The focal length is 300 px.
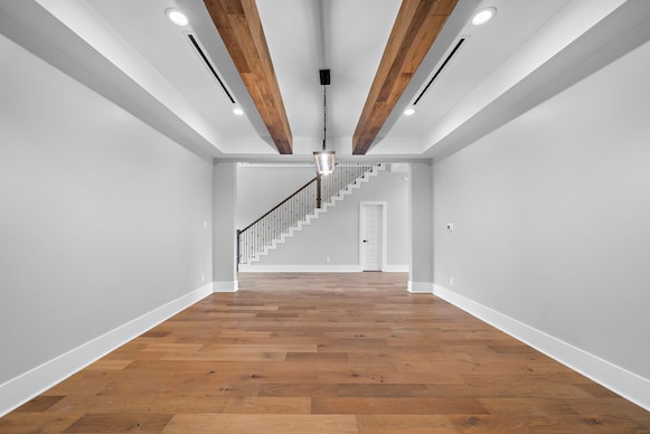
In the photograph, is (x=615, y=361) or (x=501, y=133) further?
(x=501, y=133)

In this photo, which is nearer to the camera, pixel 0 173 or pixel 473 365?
pixel 0 173

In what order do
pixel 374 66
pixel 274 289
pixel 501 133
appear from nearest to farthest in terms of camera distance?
pixel 374 66 < pixel 501 133 < pixel 274 289

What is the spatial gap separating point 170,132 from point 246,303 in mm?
2867

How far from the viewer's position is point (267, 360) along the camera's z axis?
8.91 feet

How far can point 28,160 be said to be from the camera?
6.96 feet

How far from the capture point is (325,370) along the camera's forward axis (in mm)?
2522

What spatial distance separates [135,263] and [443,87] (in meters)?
4.14

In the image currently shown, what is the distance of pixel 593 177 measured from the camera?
2.48 m

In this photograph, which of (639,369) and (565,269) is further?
(565,269)

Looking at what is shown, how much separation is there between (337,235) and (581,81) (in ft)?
22.6

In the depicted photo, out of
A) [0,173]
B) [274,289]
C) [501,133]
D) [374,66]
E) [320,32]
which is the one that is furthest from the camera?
[274,289]

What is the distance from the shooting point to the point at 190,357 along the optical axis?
2.79 meters

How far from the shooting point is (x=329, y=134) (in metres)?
5.25

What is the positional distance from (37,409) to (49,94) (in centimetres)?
229

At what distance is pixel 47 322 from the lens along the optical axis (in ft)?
7.33

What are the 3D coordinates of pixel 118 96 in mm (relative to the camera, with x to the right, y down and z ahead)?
(-2113, -1223, 3014)

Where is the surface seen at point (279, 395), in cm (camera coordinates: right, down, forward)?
(-34, 131, 214)

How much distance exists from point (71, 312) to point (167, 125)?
2.45 meters

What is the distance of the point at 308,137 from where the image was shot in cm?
530

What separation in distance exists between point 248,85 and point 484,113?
2736 mm

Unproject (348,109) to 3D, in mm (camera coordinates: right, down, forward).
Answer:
(325, -1509, 4199)

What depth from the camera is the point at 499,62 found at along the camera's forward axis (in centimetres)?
306
